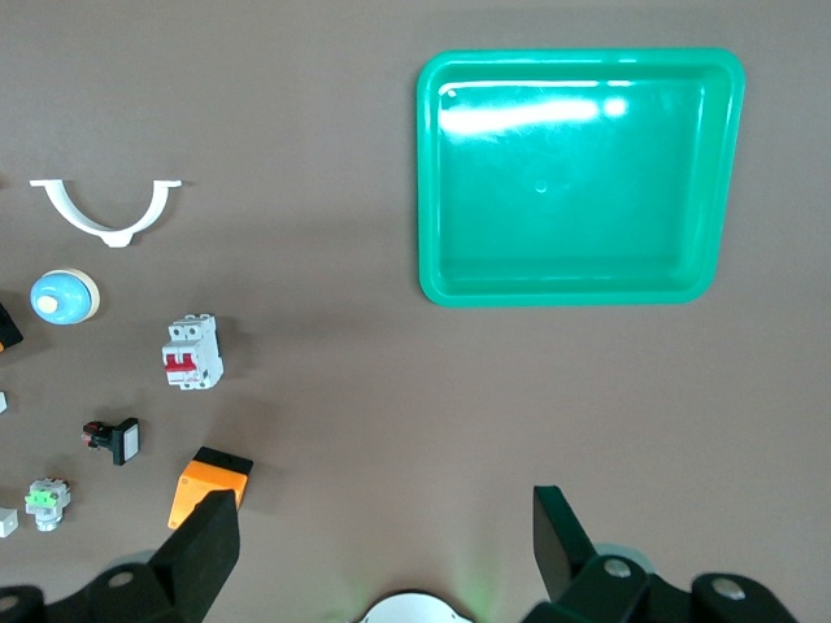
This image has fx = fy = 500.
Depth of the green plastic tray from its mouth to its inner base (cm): 2.5 centimetres
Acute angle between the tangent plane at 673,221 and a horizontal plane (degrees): 2°
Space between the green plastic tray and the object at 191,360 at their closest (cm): 24.0 centimetres
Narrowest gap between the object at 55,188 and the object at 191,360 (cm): 10.0 centimetres
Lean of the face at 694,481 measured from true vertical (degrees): 90°
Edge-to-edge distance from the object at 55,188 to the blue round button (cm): 4.7 centimetres
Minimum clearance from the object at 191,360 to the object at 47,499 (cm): 24.8 centimetres
